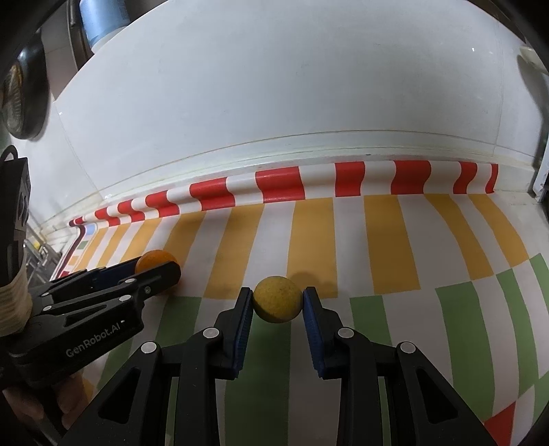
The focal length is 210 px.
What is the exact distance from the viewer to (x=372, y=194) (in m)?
0.20

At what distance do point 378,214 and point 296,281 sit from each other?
0.10m

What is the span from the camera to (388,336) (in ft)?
0.36

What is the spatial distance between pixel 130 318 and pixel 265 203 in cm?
17.1

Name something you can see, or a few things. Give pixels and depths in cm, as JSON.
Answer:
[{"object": "smaller yellow fruit", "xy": [278, 303], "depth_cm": 10.5}]

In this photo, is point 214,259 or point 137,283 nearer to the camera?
point 137,283

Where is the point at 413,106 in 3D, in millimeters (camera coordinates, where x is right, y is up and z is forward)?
(132, 126, 145)

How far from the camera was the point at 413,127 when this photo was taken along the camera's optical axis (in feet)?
0.53

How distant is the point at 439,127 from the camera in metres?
0.15

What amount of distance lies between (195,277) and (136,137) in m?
0.18

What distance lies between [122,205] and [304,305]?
27.3cm

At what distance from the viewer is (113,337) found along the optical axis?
6.5 cm

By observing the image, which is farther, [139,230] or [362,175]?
[139,230]

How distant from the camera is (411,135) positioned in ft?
0.55

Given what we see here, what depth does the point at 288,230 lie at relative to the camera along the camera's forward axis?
0.19 metres

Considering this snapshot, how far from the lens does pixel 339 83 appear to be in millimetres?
145

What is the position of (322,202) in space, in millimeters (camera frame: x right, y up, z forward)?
(44, 33, 206)
